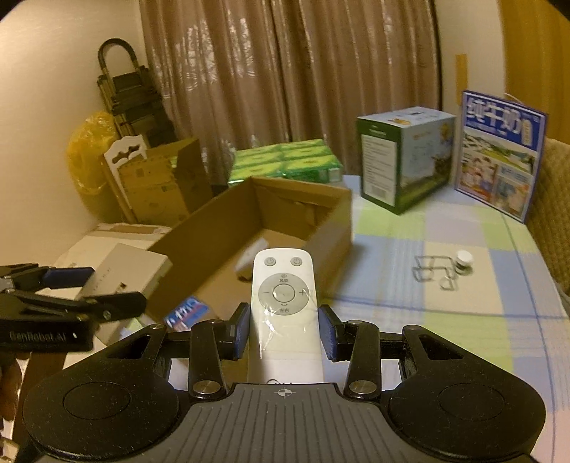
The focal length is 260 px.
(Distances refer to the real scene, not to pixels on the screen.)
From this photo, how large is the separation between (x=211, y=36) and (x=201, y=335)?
180.5 cm

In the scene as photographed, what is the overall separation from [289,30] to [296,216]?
124.0cm

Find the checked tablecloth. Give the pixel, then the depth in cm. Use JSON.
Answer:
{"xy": [481, 313], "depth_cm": 32.4}

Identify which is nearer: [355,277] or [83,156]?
[355,277]

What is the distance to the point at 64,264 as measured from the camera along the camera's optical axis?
1.130 m

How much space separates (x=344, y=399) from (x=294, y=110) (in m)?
1.533

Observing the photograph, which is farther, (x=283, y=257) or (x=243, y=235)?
(x=243, y=235)

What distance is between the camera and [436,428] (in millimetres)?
39

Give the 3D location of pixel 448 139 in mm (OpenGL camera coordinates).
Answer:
(424, 276, -556)

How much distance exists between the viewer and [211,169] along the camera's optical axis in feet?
6.144

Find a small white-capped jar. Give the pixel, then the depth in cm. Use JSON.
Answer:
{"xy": [463, 262], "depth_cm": 37.9}

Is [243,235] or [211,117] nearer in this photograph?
[243,235]

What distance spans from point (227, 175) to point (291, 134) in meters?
0.610

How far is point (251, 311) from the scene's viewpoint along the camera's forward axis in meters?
0.139

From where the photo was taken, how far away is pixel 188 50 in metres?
1.323

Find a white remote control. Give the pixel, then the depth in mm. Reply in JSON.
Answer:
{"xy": [283, 306], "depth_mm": 140}

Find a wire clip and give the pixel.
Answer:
(433, 272)

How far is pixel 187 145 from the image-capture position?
113.8 centimetres

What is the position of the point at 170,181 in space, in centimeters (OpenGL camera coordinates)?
(-53.1, 29.9, -113.3)

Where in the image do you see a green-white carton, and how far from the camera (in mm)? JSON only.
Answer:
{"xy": [403, 160], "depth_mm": 485}

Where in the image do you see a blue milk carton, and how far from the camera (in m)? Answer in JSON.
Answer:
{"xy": [502, 153], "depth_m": 0.439}

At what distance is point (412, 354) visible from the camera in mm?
69

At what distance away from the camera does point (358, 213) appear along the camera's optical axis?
23.35 inches
